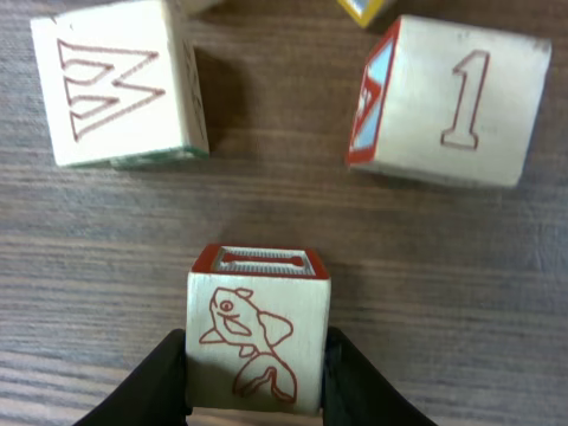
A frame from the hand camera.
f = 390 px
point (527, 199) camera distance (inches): 4.4
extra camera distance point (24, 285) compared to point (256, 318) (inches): 1.1
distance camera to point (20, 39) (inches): 4.0
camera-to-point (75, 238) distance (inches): 4.3
